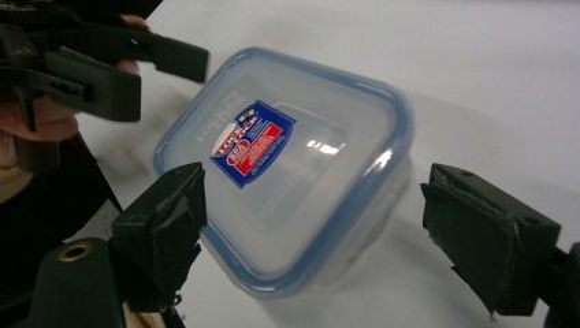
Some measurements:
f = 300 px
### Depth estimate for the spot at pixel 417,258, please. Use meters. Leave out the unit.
0.131

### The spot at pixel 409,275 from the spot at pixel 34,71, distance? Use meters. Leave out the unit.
0.195

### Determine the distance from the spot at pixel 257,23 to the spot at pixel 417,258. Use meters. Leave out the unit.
0.246

